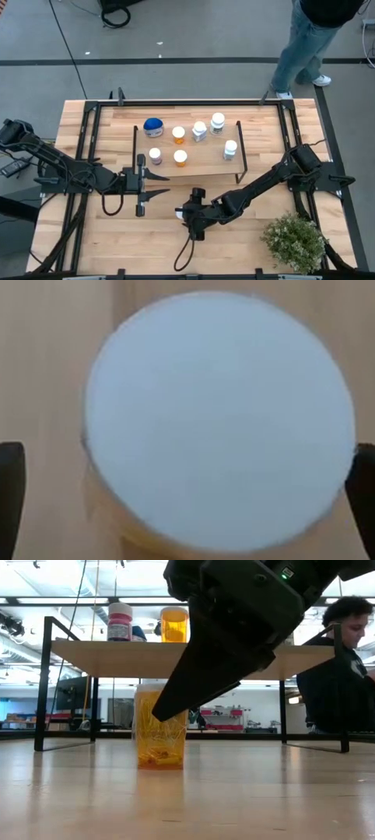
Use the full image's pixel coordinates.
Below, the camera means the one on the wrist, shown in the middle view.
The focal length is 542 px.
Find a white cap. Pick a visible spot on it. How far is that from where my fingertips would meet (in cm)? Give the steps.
Where the fingertips would meet: at (192, 462), depth ≈ 10.9 cm
White cap: at (221, 420), depth ≈ 8.6 cm
Forward = object depth − fingertip depth = 8.6 − 10.9 = -2.3 cm
Right of the fingertips ≈ 0.2 cm
Down from the fingertips ≈ -1.0 cm
Total distance = √(forward² + right² + down²) = √((-2.3)² + 0.2² + (-1.0)²) = 2.5 cm
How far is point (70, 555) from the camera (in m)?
0.140
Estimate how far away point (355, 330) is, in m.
0.169
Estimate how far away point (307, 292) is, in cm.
17.4
